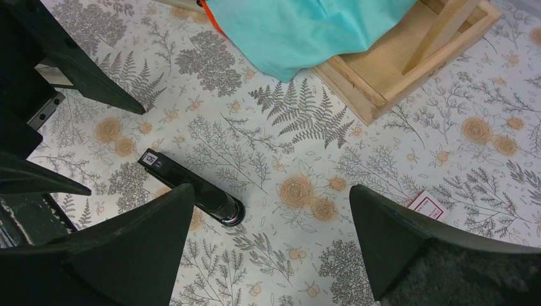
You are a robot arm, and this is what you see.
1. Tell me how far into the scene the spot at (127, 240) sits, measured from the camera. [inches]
3.2 inches
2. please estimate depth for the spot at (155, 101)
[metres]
0.415 metres
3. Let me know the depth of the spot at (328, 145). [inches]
15.0 inches
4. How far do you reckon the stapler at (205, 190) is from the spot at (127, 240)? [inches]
8.9 inches
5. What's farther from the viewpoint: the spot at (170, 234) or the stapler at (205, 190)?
The stapler at (205, 190)
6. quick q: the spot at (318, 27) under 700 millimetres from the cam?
Yes
